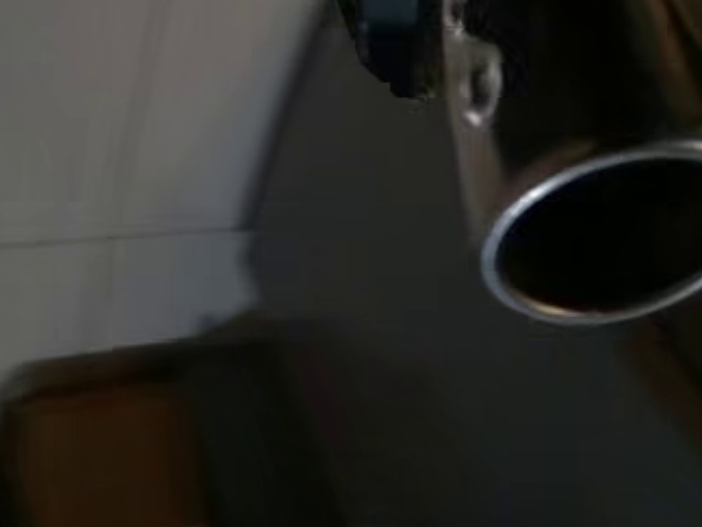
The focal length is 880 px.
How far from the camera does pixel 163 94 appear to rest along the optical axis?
35.59 inches

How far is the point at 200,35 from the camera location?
873 mm

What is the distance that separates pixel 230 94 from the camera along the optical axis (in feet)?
3.053

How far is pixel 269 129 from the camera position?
986 mm

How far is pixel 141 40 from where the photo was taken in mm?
859

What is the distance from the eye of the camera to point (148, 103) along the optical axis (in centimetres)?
90.7

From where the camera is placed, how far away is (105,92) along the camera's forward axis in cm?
88.4

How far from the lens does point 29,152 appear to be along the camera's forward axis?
904 mm

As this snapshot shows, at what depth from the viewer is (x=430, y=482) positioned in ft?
2.939
